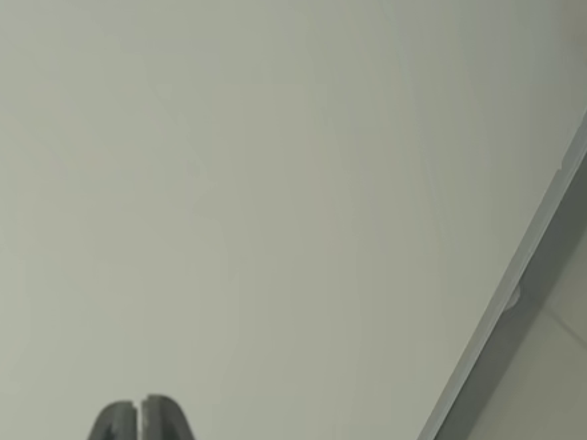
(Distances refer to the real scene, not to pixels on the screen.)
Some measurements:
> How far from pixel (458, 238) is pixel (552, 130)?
13.1 cm.
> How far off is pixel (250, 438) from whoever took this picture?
78.3 cm.
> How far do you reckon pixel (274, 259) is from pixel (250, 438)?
23.5 cm.
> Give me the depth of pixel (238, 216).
68.7 cm.
